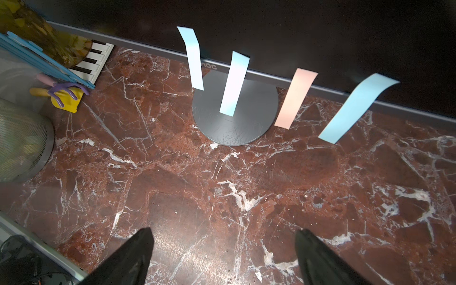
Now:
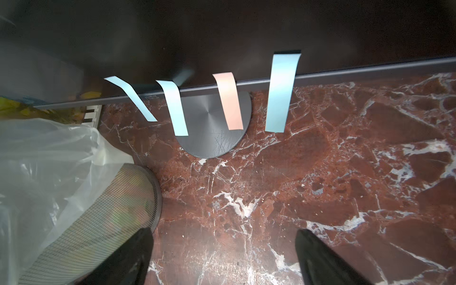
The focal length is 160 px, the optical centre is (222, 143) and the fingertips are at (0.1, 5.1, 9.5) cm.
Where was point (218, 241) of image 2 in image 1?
[212, 226]
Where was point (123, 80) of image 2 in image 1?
[195, 37]
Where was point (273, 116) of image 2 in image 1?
[332, 128]
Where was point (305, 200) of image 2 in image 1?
[304, 209]
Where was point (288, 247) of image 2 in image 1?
[279, 247]
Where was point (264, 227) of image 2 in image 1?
[261, 224]
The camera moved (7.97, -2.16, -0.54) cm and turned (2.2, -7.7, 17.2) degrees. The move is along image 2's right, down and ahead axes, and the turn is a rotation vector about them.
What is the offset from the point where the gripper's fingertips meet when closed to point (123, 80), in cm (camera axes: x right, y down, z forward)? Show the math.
Same point in image 1: (195, 37)
Lens distortion: small
Corrected for the turn = (195, 37) rotated by (-2.2, 7.7, -17.2) degrees = (189, 57)
Disparity in x = 189 - 123 = 66 px
Pixels from centre = 189 - 222 = -33 px
Depth = (focal length · move right - pixels from centre · move ahead) / disparity = (160 · 7.97 - (-33) · (-0.54)) / 66 = (1275.2 - 17.82) / 66 = 1257.38 / 66 = 19.1 cm
Right of the camera ≈ -11.9 cm
Down from the camera ≈ -7.0 cm
Offset = (right, down, depth) - fingertips = (-11.9, -7.0, 19.1) - (0.1, 5.1, 9.5) = (-12.0, -12.1, 9.6) cm
Would the fingertips close on that exact spot? no
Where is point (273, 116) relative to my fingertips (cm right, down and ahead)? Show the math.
Same point in image 1: (332, 128)
Lens distortion: small
Corrected for the turn = (332, 128) rotated by (-2.2, 7.7, -17.2) degrees = (356, 94)
Disparity in x = 356 - 273 = 83 px
Pixels from centre = 356 - 222 = 134 px
Depth = (focal length · move right - pixels from centre · move ahead) / disparity = (160 · 7.97 - 134 · (-0.54)) / 83 = (1275.2 - (-72.36)) / 83 = 1347.56 / 83 = 16.2 cm
Right of the camera ≈ 5.1 cm
Down from the camera ≈ -2.5 cm
Offset = (right, down, depth) - fingertips = (5.1, -2.5, 16.2) - (0.1, 5.1, 9.5) = (5.0, -7.6, 6.7) cm
Would the fingertips close on that exact spot? no
